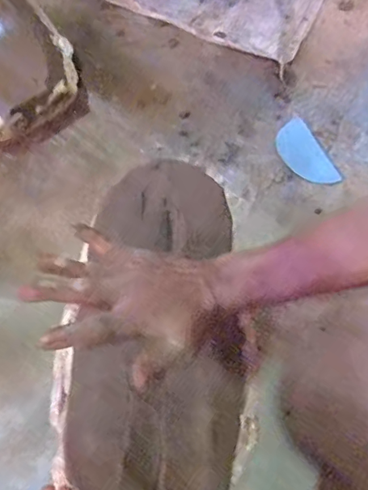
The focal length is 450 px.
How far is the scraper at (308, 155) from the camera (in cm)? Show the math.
Edges: (287, 122), (331, 185)
Physical span ≈ 10.8 cm
Apparent span = √((331 - 287)² + (185 - 122)²) = 77 px
Distance from the camera = focal length · physical span / apparent span = 450 · 10.8 / 77 = 63.1 cm
